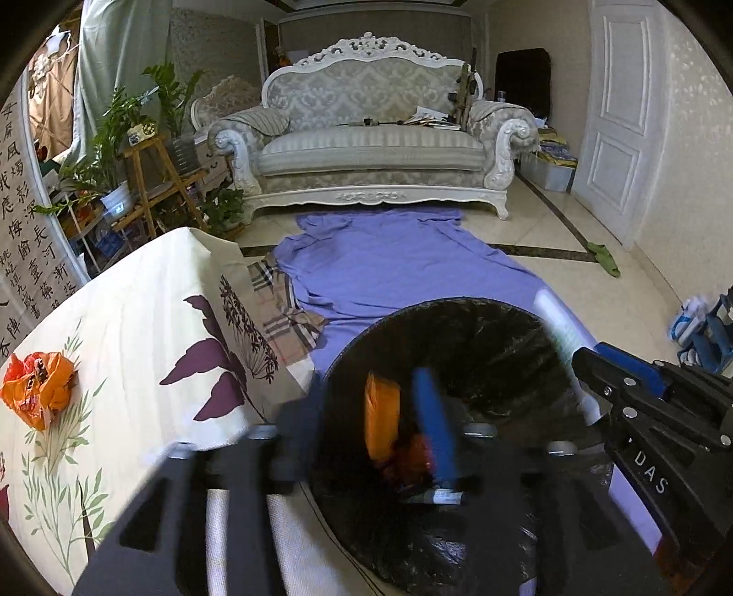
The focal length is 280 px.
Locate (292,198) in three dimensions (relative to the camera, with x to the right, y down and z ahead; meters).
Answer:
(-0.450, -0.632, 1.495)

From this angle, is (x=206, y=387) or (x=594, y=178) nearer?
(x=206, y=387)

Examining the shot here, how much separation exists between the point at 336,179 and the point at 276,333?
0.928 metres

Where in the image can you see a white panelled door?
(628, 115)

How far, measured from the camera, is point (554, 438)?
22.4cm

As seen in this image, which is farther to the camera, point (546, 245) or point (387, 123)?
point (387, 123)

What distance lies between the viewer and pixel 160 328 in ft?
0.578

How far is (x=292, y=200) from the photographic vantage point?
150.3 centimetres

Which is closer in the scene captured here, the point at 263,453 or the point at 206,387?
the point at 263,453

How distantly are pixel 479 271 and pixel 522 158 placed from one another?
183.4 centimetres

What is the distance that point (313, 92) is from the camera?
5.054 ft

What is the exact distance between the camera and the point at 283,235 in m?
1.455

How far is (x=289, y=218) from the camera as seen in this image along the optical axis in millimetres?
1589

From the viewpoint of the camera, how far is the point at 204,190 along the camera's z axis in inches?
78.50

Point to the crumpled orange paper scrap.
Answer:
(383,424)

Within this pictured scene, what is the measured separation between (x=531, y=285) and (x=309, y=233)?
1117 mm

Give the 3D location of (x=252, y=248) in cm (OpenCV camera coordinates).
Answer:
(-63.1, -31.8, 138.4)

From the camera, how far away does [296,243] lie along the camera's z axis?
1371mm

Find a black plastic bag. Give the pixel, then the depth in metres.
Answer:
[481,330], 0.287 metres

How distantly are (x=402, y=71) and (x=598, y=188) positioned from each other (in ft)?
5.780
